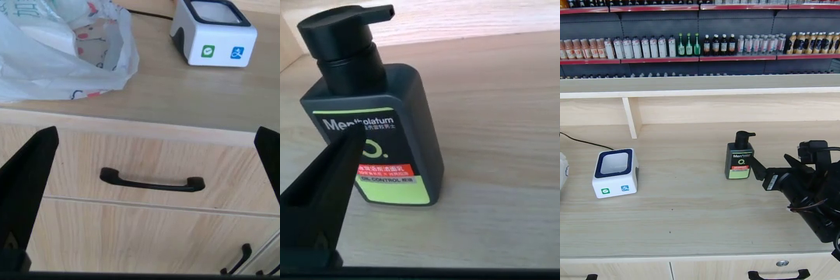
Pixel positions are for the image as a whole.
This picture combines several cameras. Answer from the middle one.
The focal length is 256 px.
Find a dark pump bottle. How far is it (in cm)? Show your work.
Location: (379, 133)
Endpoints: (314, 124), (425, 95)
Size in the image = √((425 − 314)² + (124 − 95)²) = 115 px
Actual size ≈ 6.7 cm
Depth = focal length × actual size / size in the image = 256 × 6.7 / 115 = 14.9 cm
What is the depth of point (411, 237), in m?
0.176
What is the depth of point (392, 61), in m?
0.391
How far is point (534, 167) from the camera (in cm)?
20.1
